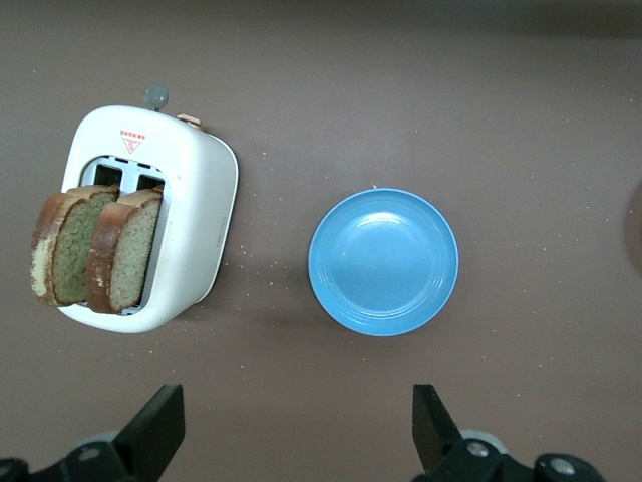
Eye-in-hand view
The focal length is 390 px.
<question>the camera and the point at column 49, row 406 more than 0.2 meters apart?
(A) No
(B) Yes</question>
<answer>(B) Yes</answer>
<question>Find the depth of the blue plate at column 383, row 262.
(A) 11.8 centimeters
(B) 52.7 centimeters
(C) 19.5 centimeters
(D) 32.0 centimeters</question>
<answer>(B) 52.7 centimeters</answer>
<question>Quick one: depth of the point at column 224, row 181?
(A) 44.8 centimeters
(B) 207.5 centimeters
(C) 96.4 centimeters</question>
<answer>(A) 44.8 centimeters</answer>
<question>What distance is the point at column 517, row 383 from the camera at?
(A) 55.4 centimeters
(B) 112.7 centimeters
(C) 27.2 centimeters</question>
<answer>(A) 55.4 centimeters</answer>
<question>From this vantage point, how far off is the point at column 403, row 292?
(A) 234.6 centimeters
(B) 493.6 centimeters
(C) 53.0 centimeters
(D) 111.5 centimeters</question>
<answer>(C) 53.0 centimeters</answer>
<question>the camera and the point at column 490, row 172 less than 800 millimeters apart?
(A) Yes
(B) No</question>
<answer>(A) Yes</answer>
